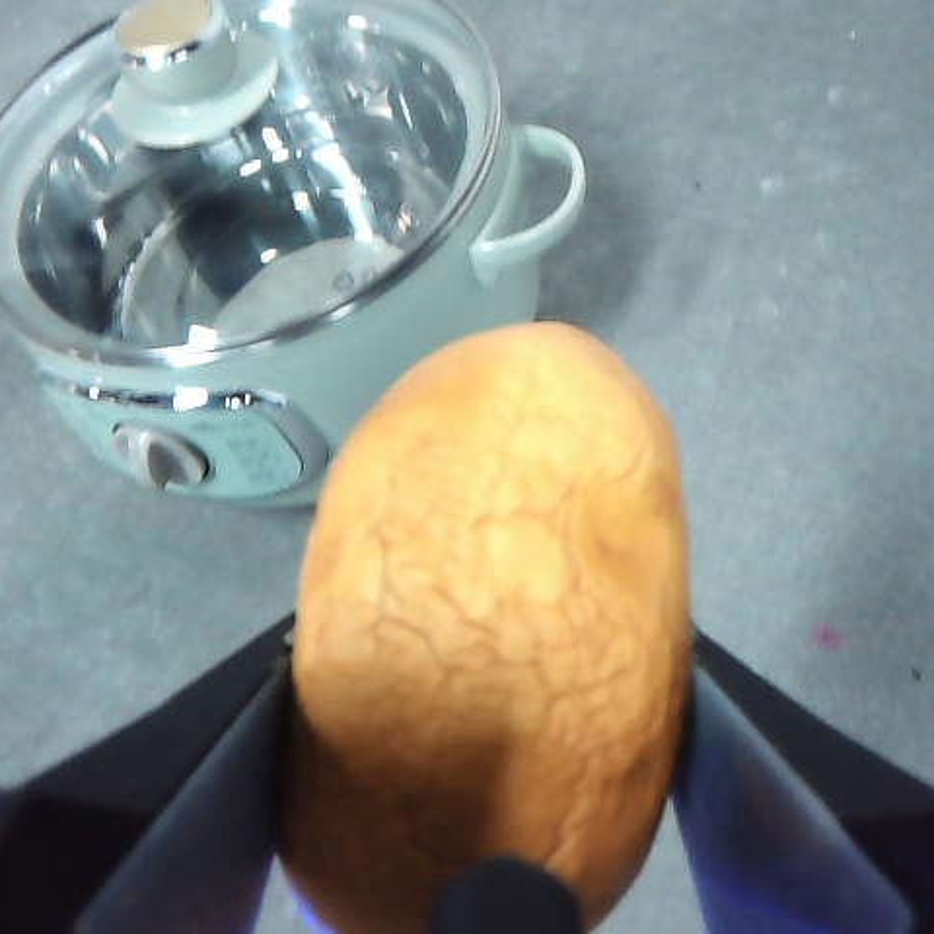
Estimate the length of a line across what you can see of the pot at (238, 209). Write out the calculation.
True size ≈ 23.8 cm
Edge pixels: (47, 392), (475, 36)
Size in the image = √((475 − 47)² + (392 − 36)²) = 557 px
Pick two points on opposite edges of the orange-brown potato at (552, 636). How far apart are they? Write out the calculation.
True size ≈ 4.6 cm
Edge pixels: (299, 616), (689, 647)
Size in the image = √((689 − 299)² + (647 − 616)²) = 391 px
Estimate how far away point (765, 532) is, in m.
0.399
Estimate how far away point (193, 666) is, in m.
0.409
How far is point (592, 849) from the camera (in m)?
0.091
